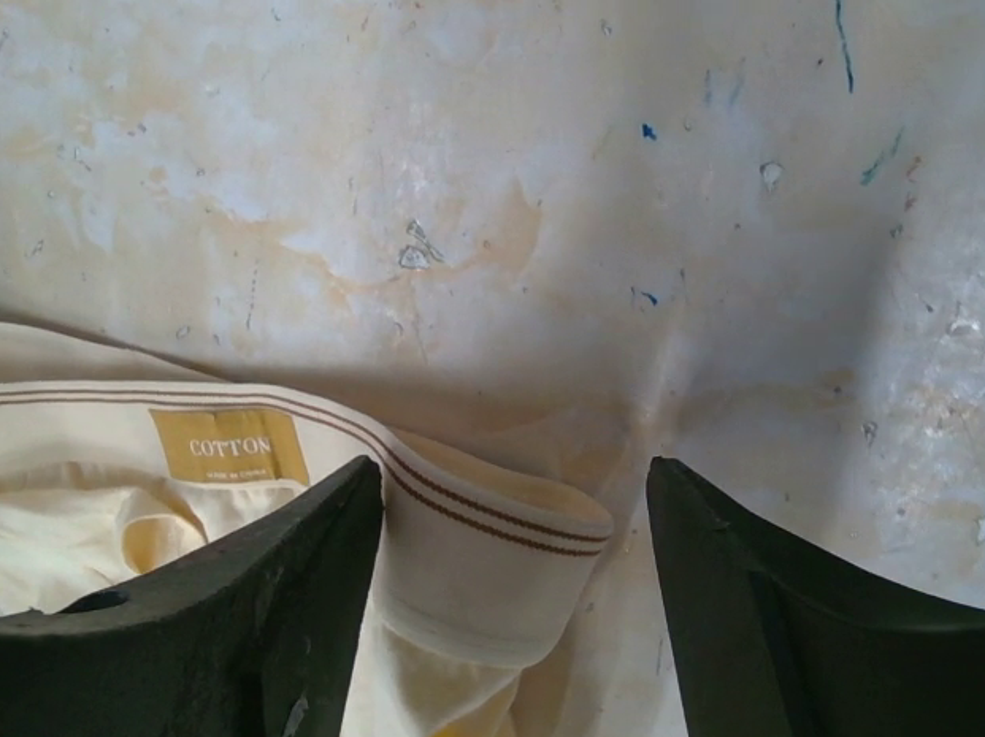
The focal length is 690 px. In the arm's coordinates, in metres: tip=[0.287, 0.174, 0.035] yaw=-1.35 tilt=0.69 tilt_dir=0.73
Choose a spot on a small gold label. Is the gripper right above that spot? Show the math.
Small gold label: at (226, 446)
Where the gripper would land: (553, 436)
Offset right in the picture ≈ -0.099 m
Offset up in the picture ≈ -0.016 m
Picture right, in the arm's axes = (cos(yaw), sin(yaw)) = (cos(-1.35), sin(-1.35)) = (0.219, -0.976)
Picture up, in the arm's axes = (-sin(yaw), cos(yaw)) = (0.976, 0.219)
Move = offset right × picture right + offset up × picture up = -0.099 × (0.219, -0.976) + (-0.016) × (0.976, 0.219) = (-0.037, 0.093) m
Target = tip + move = (0.287, 0.174) + (-0.037, 0.093) = (0.250, 0.267) m
Length of the move = √((-0.037)² + 0.093²) = 0.100 m
Lined up (within 0.02 m)? 0.100 ≥ 0.02, so no
